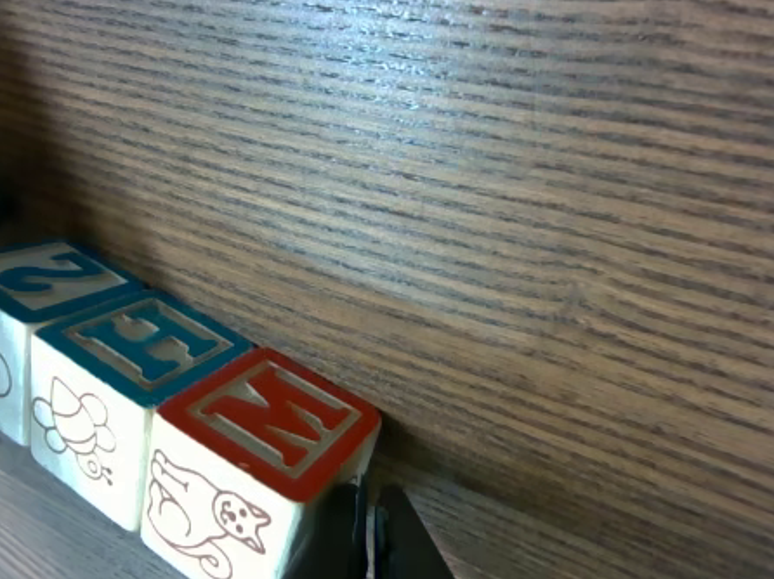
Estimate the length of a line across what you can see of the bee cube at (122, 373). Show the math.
True size ≈ 4.1 cm
Edges: (58, 475), (171, 297)
Size in pixels = √((171 − 58)² + (475 − 297)²) = 211 px
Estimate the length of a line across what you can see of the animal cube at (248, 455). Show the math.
True size ≈ 4.1 cm
Edges: (169, 560), (312, 373)
Size in pixels = √((312 − 169)² + (560 − 373)²) = 235 px
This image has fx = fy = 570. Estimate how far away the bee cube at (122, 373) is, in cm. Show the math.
Distance = focal length × true size ÷ size in pixels = 570 × 4.1 ÷ 211 = 11.1 cm
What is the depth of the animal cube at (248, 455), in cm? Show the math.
Distance = focal length × true size ÷ size in pixels = 570 × 4.1 ÷ 235 = 9.9 cm
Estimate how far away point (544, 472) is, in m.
0.094
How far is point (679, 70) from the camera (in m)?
0.070
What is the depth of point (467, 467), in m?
0.101
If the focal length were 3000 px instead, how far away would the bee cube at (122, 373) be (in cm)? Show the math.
Distance = focal length × true size ÷ size in pixels = 3000 × 4.1 ÷ 211 = 58.3 cm
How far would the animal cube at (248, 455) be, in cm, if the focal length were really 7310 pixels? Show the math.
Distance = focal length × true size ÷ size in pixels = 7310 × 4.1 ÷ 235 = 127.5 cm
